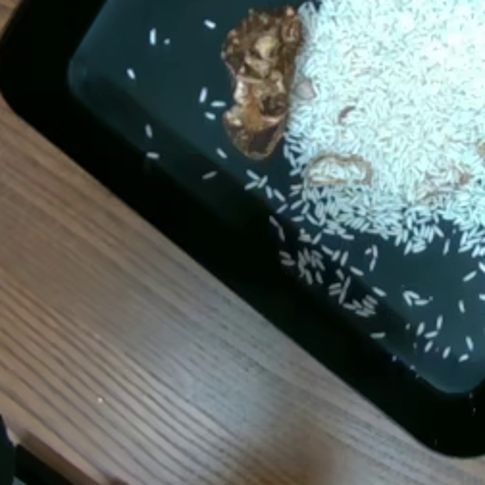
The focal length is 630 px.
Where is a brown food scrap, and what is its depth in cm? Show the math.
Pixel: (264, 39)
Opposite edges: (242, 150), (269, 10)
Size in pixels = √((269 − 242)² + (150 − 10)²) = 143 px
Real size ≈ 5.9 cm
Distance = focal length × real size ÷ size in pixels = 630 × 5.9 ÷ 143 = 26.0 cm
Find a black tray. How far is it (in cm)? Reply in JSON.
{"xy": [460, 405], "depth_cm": 28.8}
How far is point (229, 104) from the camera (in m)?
0.286
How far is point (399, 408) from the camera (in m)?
0.270
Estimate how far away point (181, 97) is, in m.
0.290
